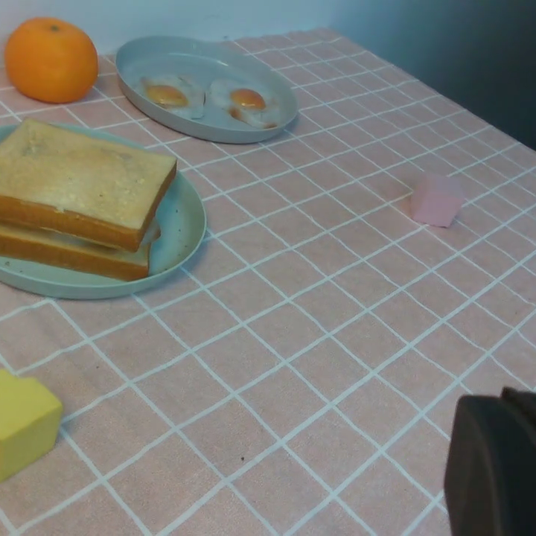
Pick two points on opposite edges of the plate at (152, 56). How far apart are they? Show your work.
Actual span ≈ 18.2 cm
Opposite edges: (116, 59), (291, 121)
Span in pixels = √((291 − 116)² + (121 − 59)²) = 186 px
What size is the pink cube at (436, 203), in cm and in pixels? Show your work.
Actual span ≈ 4.4 cm
Opposite edges: (432, 225), (442, 176)
Span in pixels = √((442 − 432)² + (225 − 176)²) = 50 px
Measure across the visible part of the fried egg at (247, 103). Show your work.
Actual span ≈ 8.0 cm
Opposite edges: (209, 87), (279, 117)
Span in pixels = √((279 − 209)² + (117 − 87)²) = 76 px
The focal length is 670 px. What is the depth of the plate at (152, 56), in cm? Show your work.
Depth = focal length × actual span ÷ span in pixels = 670 × 18.2 ÷ 186 = 65.6 cm
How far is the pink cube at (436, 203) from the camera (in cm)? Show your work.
Depth = focal length × actual span ÷ span in pixels = 670 × 4.4 ÷ 50 = 59.0 cm
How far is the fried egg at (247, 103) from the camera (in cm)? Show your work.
Depth = focal length × actual span ÷ span in pixels = 670 × 8.0 ÷ 76 = 70.5 cm
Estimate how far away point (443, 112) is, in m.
0.833
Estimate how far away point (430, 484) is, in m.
0.389
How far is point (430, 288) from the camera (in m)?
0.537
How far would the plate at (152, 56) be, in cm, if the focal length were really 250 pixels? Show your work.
Depth = focal length × actual span ÷ span in pixels = 250 × 18.2 ÷ 186 = 24.5 cm
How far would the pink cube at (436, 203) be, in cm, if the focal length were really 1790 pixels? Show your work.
Depth = focal length × actual span ÷ span in pixels = 1790 × 4.4 ÷ 50 = 157.5 cm
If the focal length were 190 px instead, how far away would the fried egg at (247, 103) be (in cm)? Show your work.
Depth = focal length × actual span ÷ span in pixels = 190 × 8.0 ÷ 76 = 20.0 cm
